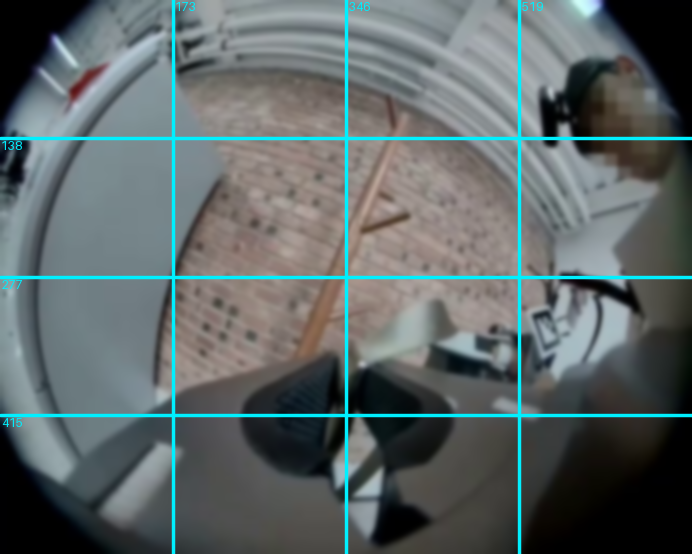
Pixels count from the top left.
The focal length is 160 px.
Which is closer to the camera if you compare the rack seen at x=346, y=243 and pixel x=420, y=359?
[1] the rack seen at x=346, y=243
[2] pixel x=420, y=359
1
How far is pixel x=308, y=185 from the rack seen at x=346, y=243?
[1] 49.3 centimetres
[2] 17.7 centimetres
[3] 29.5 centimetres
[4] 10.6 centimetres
1
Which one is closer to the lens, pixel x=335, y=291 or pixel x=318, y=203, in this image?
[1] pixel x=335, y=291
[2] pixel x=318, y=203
1
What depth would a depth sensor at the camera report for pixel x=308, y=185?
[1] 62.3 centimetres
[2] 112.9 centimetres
1
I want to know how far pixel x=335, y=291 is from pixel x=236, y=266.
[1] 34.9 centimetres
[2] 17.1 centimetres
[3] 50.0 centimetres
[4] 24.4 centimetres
3
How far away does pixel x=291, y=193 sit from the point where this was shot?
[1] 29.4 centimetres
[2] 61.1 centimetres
2
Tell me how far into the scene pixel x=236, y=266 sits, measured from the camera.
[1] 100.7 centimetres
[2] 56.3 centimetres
2
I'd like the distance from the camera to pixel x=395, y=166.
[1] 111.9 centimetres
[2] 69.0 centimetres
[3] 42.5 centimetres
2
